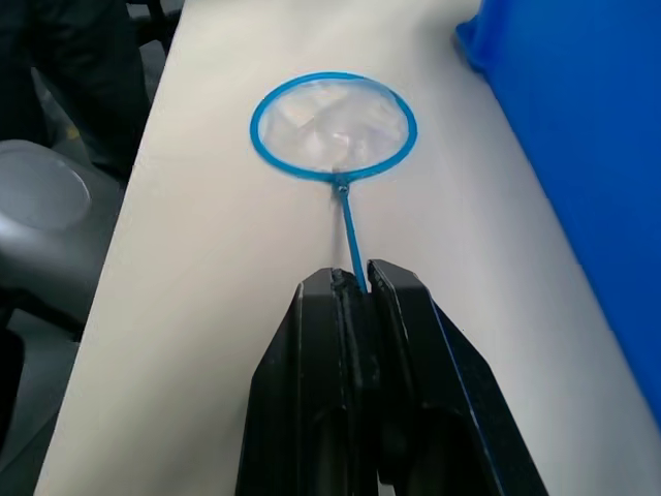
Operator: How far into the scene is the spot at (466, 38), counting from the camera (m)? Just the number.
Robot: 0.206
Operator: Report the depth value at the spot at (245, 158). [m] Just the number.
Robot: 0.165
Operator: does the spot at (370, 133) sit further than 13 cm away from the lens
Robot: Yes.
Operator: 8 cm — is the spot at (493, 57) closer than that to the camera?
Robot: No.
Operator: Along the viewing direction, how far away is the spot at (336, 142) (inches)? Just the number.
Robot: 6.6
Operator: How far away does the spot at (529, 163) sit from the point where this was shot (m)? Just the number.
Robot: 0.169
